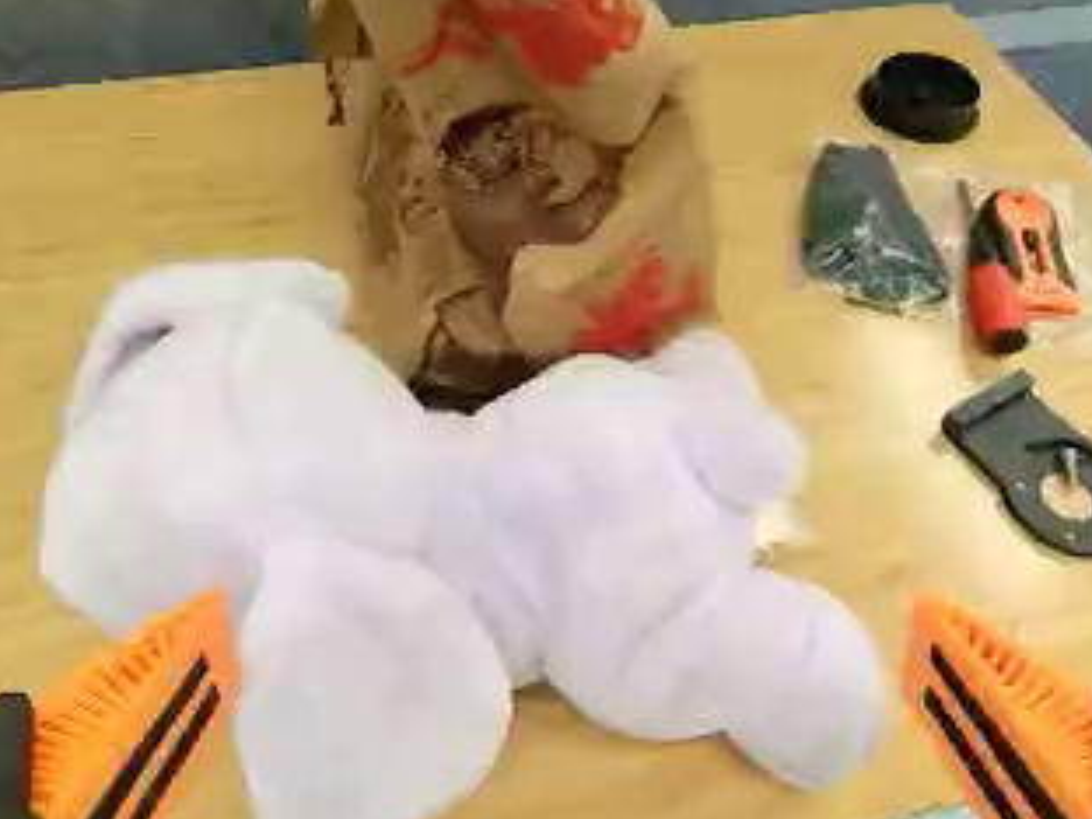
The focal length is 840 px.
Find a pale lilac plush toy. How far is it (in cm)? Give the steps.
Position in the image: (421, 561)
Endpoints: (65, 594), (797, 477)
Size in pixels = √((797 − 65)² + (594 − 477)²) = 741 px
Real size ≈ 24.8 cm
Distance from the camera = focal length × real size / size in pixels = 840 × 24.8 / 741 = 28.1 cm
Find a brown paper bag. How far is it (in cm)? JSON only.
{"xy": [491, 229], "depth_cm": 34.2}
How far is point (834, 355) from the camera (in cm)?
50.0
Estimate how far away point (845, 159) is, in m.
0.591
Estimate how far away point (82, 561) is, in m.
0.243
